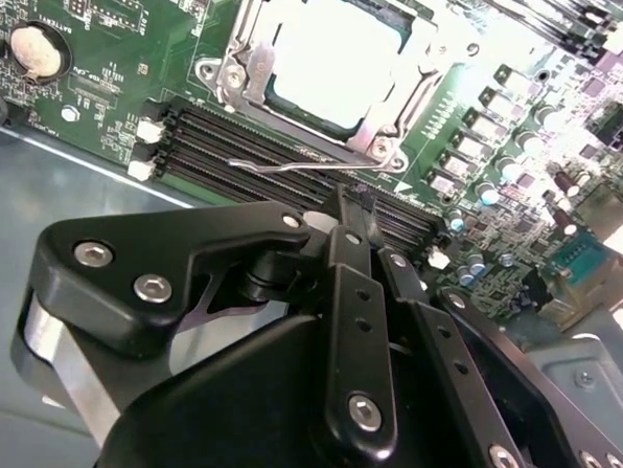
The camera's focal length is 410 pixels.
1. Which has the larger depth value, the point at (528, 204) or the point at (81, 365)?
The point at (528, 204)
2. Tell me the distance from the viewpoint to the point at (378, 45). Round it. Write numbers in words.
Sixteen centimetres
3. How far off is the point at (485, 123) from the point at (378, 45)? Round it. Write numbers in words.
Six centimetres
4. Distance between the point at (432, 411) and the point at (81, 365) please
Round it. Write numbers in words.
Six centimetres
